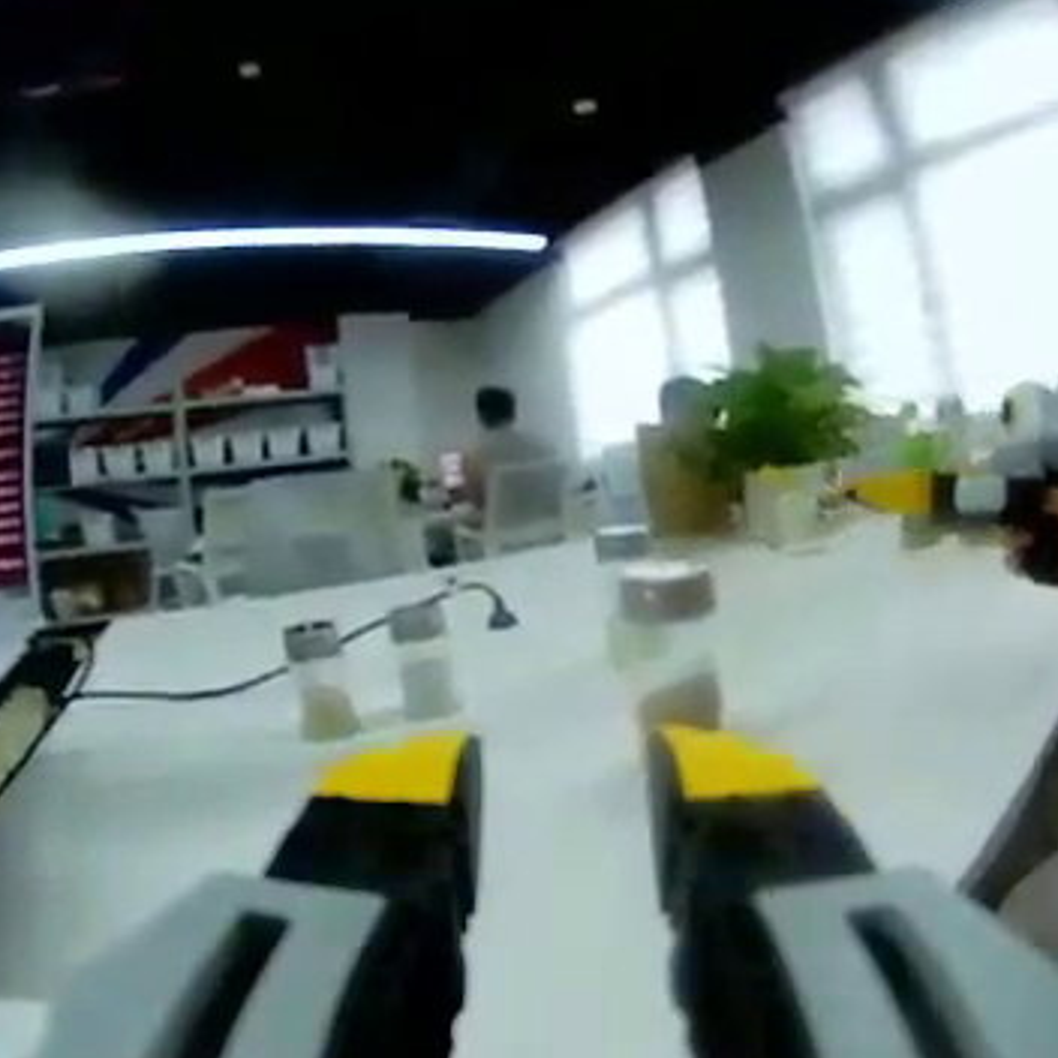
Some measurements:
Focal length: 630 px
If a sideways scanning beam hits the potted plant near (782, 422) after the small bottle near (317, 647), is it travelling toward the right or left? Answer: Right
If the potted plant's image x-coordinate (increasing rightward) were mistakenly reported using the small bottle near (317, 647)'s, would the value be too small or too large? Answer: Too small
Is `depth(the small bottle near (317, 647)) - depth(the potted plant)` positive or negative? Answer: Negative
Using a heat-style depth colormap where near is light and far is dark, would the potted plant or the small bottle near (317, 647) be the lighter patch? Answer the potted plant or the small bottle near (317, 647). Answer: The small bottle
